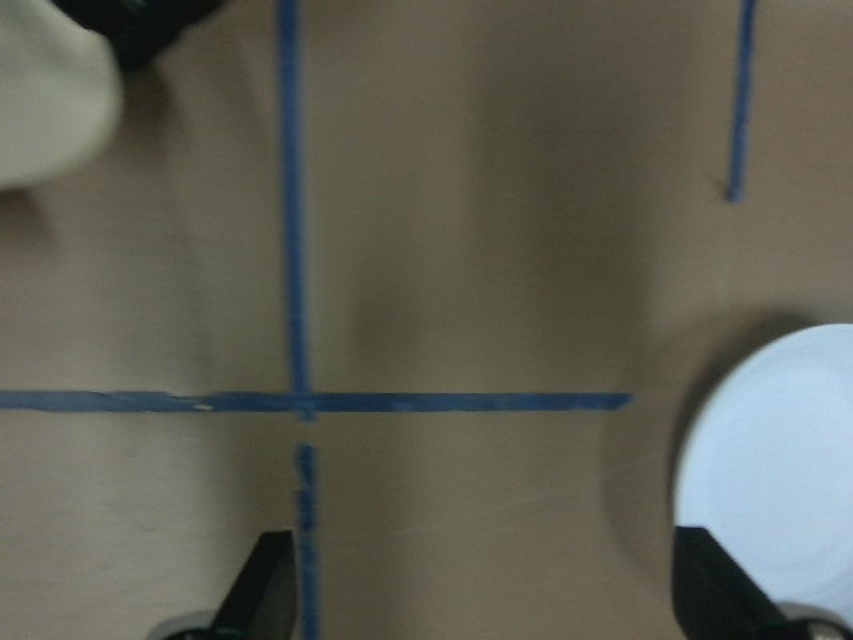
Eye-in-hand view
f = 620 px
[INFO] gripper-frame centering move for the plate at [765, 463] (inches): right 7.7, down 2.2
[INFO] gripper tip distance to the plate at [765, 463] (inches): 11.8
